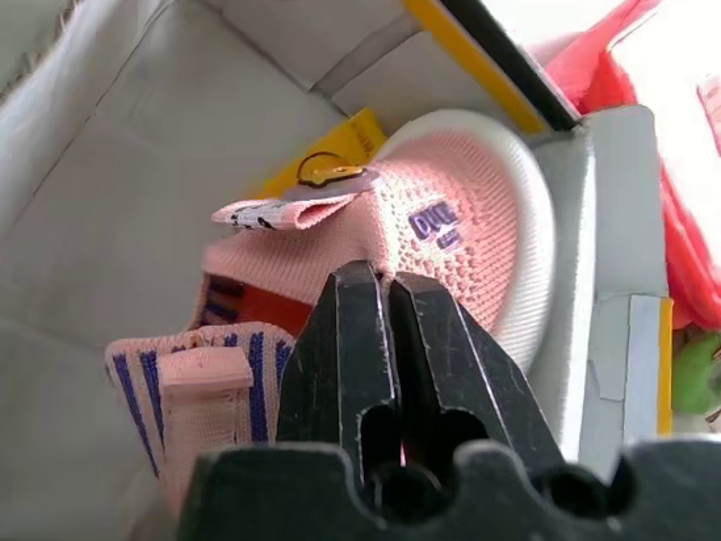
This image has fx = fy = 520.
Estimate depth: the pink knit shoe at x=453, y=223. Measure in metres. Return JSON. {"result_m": 0.126}
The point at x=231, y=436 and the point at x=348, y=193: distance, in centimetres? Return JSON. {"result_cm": 5.7}
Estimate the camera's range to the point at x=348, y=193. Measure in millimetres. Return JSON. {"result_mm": 117}
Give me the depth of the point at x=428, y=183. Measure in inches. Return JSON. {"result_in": 5.1}
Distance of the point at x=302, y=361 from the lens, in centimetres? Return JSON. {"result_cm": 7.4}
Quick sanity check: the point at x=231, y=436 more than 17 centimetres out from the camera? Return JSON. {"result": false}
